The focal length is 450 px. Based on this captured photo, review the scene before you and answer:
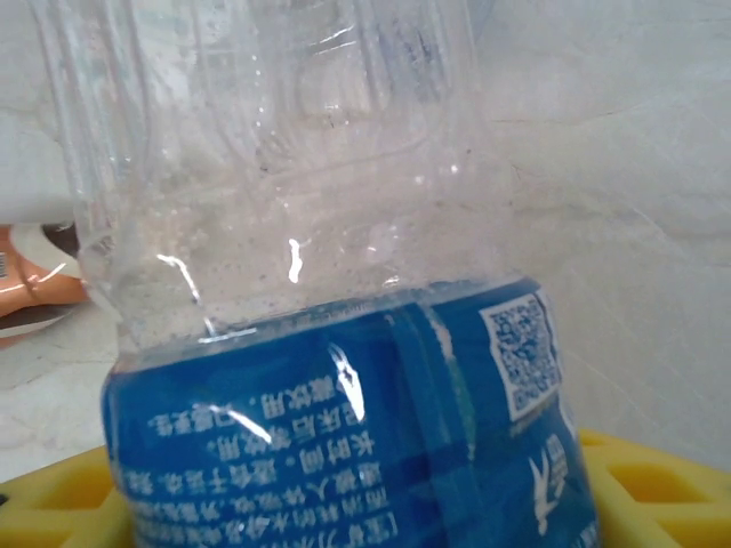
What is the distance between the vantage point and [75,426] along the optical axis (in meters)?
0.200

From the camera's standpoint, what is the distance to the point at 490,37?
0.661ft

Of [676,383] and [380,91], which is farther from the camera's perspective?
[380,91]

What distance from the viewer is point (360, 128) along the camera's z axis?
7.76 inches

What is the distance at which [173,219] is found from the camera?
7.88 inches

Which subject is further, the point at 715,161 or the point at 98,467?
the point at 715,161

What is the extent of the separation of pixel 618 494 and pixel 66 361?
0.750ft

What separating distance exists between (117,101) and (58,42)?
0.071 meters

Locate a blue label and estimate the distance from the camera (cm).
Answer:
(343,434), 5.3 cm

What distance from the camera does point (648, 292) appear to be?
163mm

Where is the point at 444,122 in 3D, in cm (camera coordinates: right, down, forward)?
(3.7, -6.6, 19.5)

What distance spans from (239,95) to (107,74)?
3.19 inches

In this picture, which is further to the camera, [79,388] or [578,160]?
[79,388]

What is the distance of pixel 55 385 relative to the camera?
207 mm

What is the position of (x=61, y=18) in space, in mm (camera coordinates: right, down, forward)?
(-173, -149, 257)

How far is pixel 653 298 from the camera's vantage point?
0.531ft

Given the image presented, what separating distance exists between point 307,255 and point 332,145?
2.01 inches

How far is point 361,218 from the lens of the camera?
188 mm
